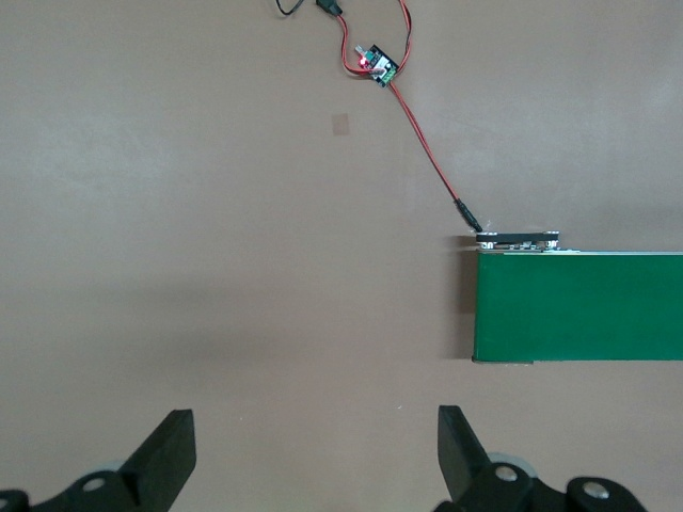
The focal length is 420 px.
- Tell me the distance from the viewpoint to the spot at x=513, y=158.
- 59.7 centimetres.
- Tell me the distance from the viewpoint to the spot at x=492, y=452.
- 64.2 centimetres.
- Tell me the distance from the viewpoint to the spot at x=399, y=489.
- 66.7 centimetres.
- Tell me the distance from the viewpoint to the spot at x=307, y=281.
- 62.2 centimetres.
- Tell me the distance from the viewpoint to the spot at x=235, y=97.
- 58.7 centimetres.
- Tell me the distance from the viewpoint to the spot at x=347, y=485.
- 66.6 centimetres.
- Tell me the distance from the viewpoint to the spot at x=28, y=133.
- 59.2 centimetres.
